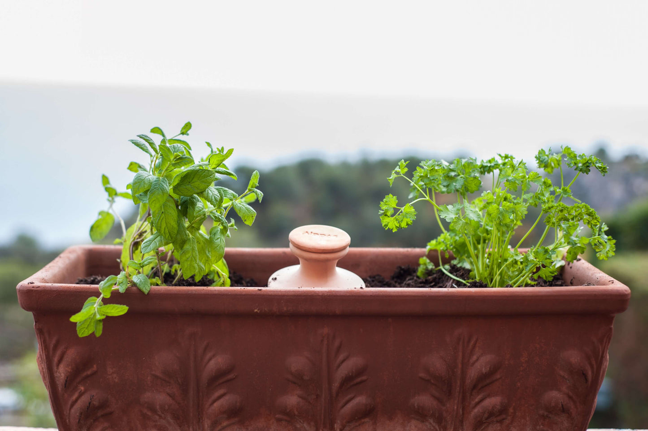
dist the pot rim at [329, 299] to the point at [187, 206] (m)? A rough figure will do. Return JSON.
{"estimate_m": 0.14}
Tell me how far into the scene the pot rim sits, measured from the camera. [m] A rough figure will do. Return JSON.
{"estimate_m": 0.52}
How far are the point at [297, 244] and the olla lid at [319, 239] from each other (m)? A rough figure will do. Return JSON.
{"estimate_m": 0.02}
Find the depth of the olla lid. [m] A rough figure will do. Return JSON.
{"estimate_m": 0.58}
